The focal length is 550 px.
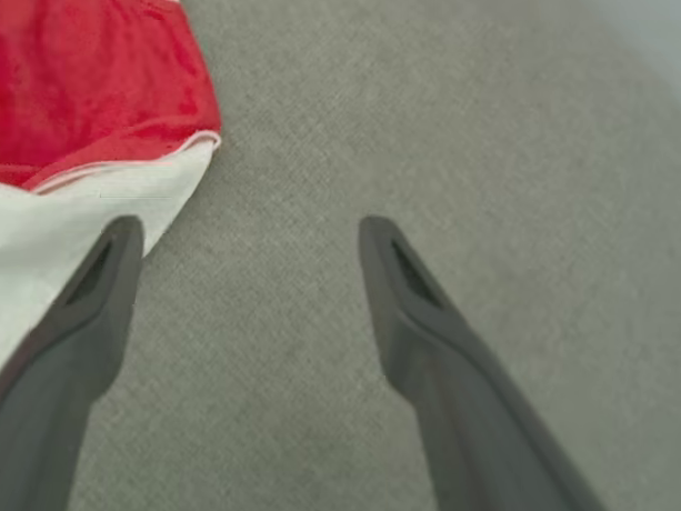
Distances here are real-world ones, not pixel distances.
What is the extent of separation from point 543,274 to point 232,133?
170 mm

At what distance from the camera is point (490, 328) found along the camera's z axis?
10.69 inches

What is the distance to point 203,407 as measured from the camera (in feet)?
0.691

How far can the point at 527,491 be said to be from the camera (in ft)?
0.222

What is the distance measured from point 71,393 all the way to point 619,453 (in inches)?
11.69

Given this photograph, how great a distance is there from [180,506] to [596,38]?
1.135ft

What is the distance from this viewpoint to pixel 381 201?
0.828 feet

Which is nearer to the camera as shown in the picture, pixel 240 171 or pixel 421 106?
pixel 240 171

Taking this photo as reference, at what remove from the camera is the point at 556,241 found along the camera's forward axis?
29.8 centimetres

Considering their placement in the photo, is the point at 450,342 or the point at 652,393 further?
the point at 652,393

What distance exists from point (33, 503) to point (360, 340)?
0.186 meters

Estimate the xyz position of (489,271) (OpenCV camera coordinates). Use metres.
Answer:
(0.069, 0.007, 0.275)

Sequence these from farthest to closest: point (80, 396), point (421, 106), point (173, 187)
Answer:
point (421, 106)
point (173, 187)
point (80, 396)

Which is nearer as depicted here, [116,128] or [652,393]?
[116,128]

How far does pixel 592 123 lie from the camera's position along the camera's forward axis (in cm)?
32.8

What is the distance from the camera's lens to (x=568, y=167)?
12.24 inches

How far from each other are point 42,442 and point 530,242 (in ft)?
0.861

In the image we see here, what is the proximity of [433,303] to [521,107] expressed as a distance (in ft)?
0.794

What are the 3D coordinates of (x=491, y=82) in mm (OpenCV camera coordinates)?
(79, -92, 295)

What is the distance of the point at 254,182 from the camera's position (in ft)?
0.742

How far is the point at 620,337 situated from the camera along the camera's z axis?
31.1 centimetres

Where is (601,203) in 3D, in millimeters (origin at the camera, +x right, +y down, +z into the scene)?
(140, -29, 319)

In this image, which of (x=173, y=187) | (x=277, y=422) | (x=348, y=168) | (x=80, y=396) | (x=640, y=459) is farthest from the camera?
(x=640, y=459)
